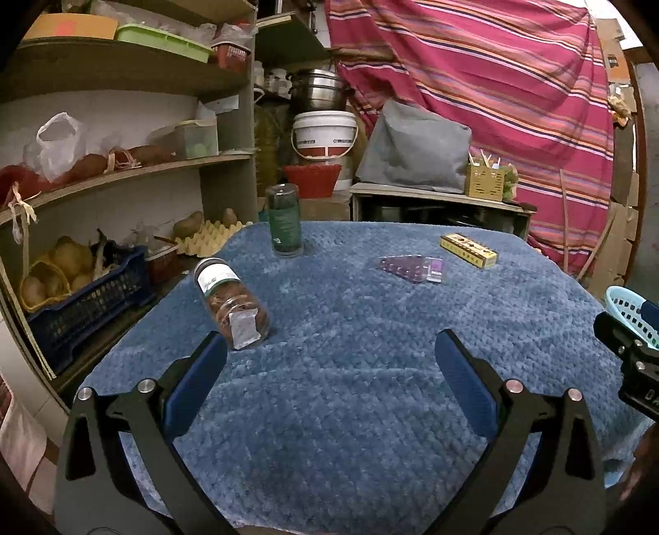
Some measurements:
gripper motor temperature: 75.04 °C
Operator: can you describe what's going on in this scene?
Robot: a dark gripper is reaching toward a surface covered with a textured blue cloth, with a few jars and small packages on it. shelves packed with household items and produce stand on the left, and a striped pink-red fabric hangs at the back. the room looks like a cluttered storage area.
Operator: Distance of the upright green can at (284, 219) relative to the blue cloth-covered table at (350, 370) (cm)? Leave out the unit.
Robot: 28.8
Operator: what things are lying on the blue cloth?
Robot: a jar on its side, an upright greenish jar, a purple packet and a small yellow box.
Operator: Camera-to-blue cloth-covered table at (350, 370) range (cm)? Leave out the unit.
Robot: 21.7
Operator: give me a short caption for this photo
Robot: a gripper over a blue cloth with jars and small packages in a cluttered storage room.
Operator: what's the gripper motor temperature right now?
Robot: 75.04 °C
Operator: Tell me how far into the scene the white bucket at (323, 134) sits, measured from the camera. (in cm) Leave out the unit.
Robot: 103.0
